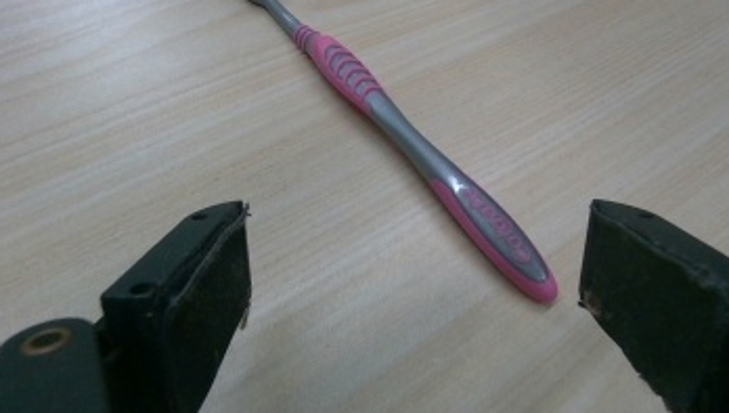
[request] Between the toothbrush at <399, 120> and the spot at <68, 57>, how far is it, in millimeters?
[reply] 120 millimeters
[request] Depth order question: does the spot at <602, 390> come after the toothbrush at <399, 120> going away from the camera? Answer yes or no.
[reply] No
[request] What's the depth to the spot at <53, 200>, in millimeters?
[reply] 133 millimeters
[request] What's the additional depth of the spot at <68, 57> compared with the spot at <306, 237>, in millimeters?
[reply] 29 millimeters
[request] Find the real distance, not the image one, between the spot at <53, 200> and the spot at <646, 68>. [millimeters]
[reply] 217 millimeters
